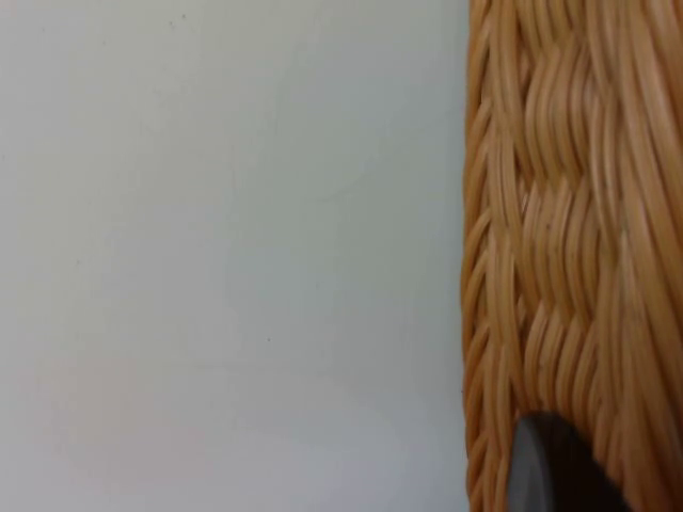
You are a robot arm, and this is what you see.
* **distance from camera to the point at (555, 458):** 9 cm
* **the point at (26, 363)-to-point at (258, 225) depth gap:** 3 cm
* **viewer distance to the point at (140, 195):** 22 cm
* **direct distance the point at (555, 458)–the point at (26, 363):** 17 cm
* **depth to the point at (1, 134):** 20 cm
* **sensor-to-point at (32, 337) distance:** 21 cm
